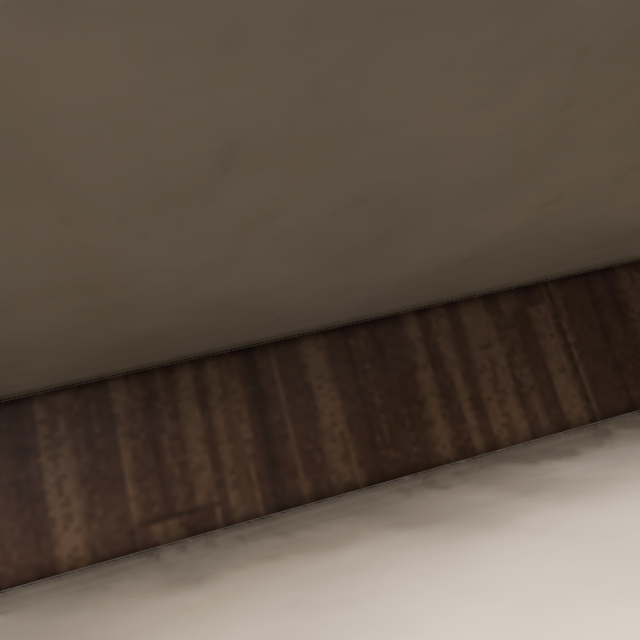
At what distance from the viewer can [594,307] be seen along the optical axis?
1346 mm

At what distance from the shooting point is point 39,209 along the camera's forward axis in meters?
0.48

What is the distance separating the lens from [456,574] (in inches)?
13.77

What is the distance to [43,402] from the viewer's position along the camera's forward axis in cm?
111.7

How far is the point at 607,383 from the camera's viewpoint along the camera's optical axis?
1.30 meters

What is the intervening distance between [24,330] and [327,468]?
2.091 ft

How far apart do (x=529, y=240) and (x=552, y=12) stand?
606 millimetres

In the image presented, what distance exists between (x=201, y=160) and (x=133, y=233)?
0.14 meters

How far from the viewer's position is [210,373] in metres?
1.18

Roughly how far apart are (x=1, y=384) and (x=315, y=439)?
0.58m

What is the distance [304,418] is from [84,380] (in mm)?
440

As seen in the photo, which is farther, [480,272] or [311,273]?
[480,272]

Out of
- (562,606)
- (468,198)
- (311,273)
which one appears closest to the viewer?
(562,606)

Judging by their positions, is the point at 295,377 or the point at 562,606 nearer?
the point at 562,606

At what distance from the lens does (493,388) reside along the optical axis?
1.26 metres

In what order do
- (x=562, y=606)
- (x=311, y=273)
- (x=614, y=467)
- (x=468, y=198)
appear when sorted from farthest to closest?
(x=311, y=273)
(x=468, y=198)
(x=614, y=467)
(x=562, y=606)

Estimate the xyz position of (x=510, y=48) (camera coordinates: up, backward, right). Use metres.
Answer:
(0.205, -0.435, 0.144)

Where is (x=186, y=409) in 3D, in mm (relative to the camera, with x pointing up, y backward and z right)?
(-179, -1152, -267)

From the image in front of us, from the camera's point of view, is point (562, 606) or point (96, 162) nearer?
point (562, 606)

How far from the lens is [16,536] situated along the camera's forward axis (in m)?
1.05

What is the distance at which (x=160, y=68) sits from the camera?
0.36 m

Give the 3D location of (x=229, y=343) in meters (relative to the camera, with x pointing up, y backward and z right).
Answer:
(-0.047, -1.141, -0.179)

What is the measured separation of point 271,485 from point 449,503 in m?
0.55
